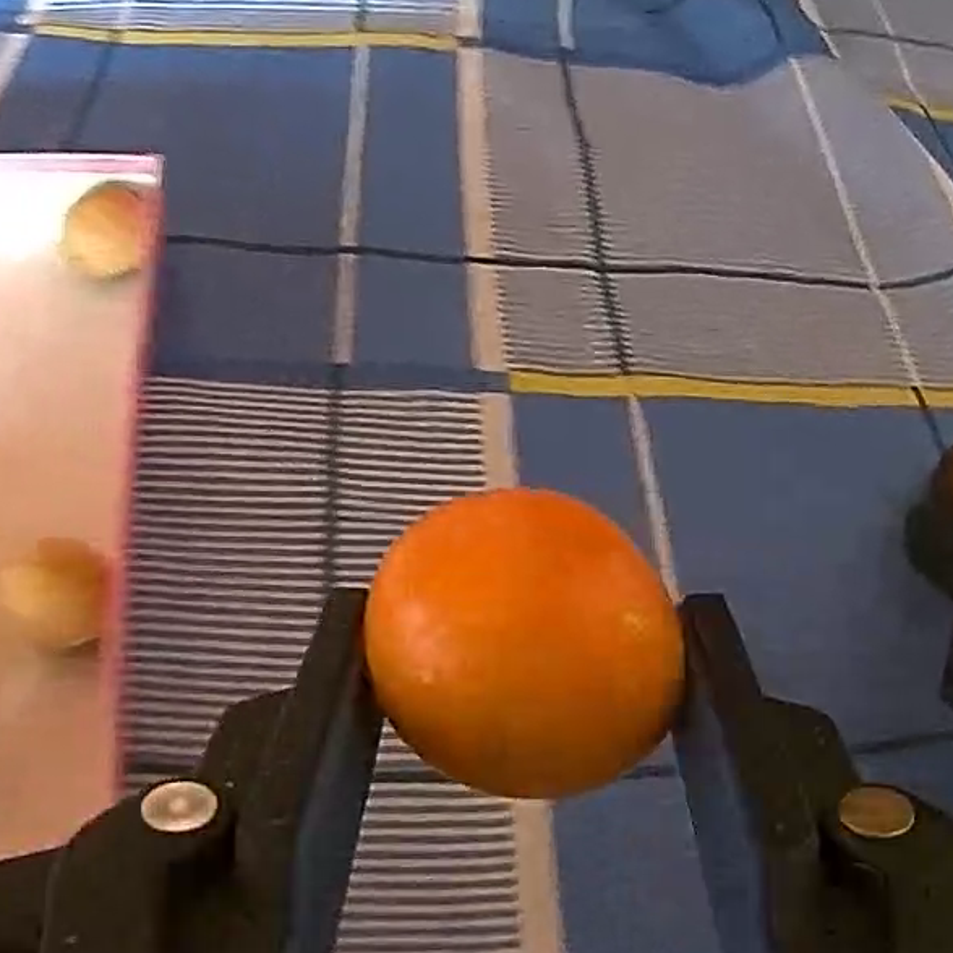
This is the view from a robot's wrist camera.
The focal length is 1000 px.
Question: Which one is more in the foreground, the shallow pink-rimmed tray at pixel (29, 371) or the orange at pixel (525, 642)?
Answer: The orange is in front.

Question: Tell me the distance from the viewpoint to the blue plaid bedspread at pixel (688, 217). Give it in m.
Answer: 0.319 m from the camera.

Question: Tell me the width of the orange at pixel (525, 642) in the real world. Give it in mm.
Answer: 33 mm or so.

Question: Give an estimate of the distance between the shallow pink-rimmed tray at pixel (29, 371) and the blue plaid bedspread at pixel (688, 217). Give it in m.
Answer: Estimated: 0.205 m.

